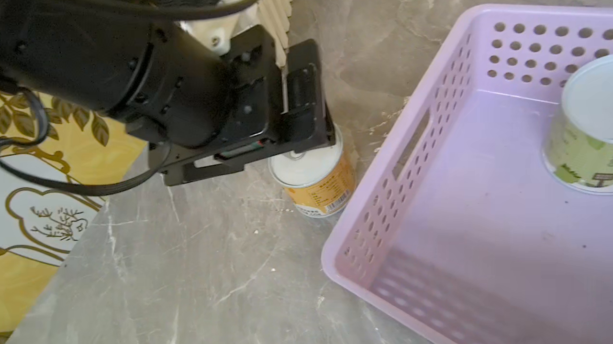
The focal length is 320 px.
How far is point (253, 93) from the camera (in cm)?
18.2
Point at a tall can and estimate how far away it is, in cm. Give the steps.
Location: (317, 177)
Edges: (287, 193), (350, 161)
Apparent size = sqrt((350 - 287)^2 + (193 - 161)^2) = 71 px
Physical size: about 6.6 cm
Distance = focal length * physical size / apparent size = 320 * 6.6 / 71 = 29.7 cm
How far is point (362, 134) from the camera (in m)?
0.364
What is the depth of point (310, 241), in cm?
32.9
